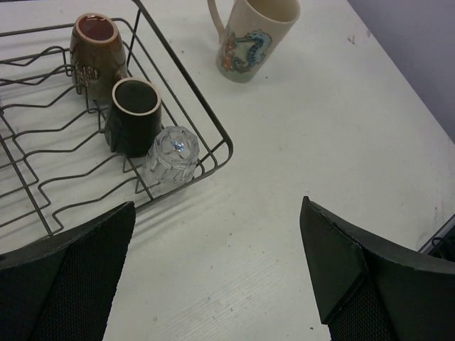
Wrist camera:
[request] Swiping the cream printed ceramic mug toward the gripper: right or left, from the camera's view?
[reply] left
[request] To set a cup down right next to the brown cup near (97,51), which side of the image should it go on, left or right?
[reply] left
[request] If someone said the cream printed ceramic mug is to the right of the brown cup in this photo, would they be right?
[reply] yes
